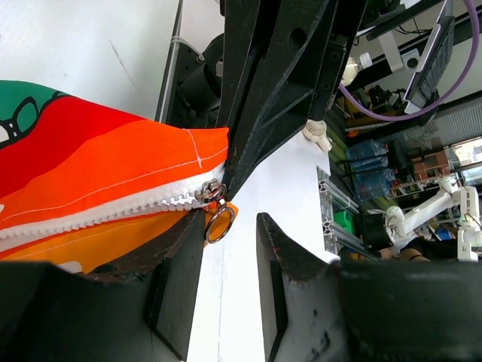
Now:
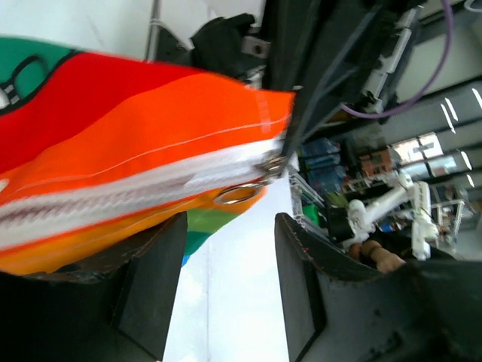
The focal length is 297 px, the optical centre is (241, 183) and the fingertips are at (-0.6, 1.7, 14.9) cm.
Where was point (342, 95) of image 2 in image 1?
[307, 114]
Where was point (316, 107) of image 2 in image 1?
[275, 130]
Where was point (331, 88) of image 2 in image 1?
[284, 113]
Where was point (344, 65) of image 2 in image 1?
[293, 91]
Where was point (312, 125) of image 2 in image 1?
[269, 149]
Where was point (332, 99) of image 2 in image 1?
[296, 120]
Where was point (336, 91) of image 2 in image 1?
[299, 112]
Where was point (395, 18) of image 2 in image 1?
[345, 43]
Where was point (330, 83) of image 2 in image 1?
[280, 110]
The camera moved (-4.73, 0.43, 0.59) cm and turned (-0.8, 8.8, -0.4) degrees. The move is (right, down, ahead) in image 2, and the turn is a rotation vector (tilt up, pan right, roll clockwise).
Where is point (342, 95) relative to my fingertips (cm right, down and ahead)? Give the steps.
Same point in image 1: (307, 114)
Lens distortion: small
With the camera's turn undone = (307, 114) rotated by (0.8, -8.8, 0.4) degrees = (261, 111)
Shift in x = 261 - 342 = -81 px
Pixels from centre = 261 - 241 = 20 px
Depth = (focal length * move right - pixels from centre * move ahead) / shift = (297 * (-4.73) - 20 * 0.59) / (-81) = (-1404.81 - 11.8) / (-81) = -1416.61 / (-81) = 17.5 cm
Right of the camera = (x - centre x) * depth / focal length = (342 - 241) * 17.5 / 297 = 6.0 cm
Down from the camera = (y - centre y) * depth / focal length = (95 - 183) * 17.5 / 297 = -5.2 cm
Offset = (right, down, depth) - fingertips = (6.0, -5.2, 17.5) - (-0.6, 1.7, 14.9) = (6.6, -6.9, 2.6) cm
Between the fingers? no
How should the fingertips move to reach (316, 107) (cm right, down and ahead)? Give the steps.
Same point in image 1: (275, 130)
Lens distortion: small
With the camera's turn undone = (275, 130) rotated by (0.8, -8.8, 0.4) degrees = (230, 126)
Shift in x = 230 - 316 = -86 px
Pixels from centre = 230 - 241 = -11 px
Depth = (focal length * move right - pixels from centre * move ahead) / shift = (297 * (-4.73) - (-11) * 0.59) / (-86) = (-1404.81 - (-6.49)) / (-86) = -1398.32 / (-86) = 16.3 cm
Right of the camera = (x - centre x) * depth / focal length = (316 - 241) * 16.3 / 297 = 4.1 cm
Down from the camera = (y - centre y) * depth / focal length = (107 - 183) * 16.3 / 297 = -4.2 cm
Offset = (right, down, depth) - fingertips = (4.1, -4.2, 16.3) - (-0.6, 1.7, 14.9) = (4.7, -5.9, 1.4) cm
Between the fingers? no
